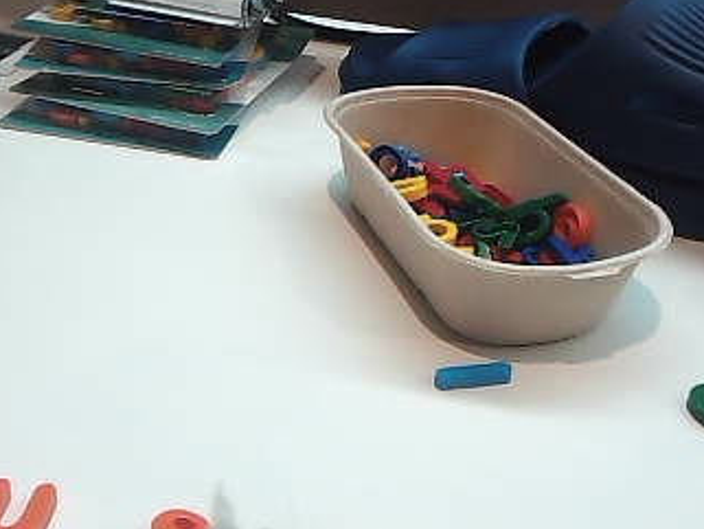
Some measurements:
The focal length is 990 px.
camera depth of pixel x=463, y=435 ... 373 mm
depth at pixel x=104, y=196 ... 505 mm
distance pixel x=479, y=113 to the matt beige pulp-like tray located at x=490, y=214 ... 75 mm
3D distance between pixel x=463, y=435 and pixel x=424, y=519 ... 46 mm
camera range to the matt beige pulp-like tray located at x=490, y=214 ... 488 mm
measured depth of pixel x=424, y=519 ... 336 mm
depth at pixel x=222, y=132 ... 577 mm
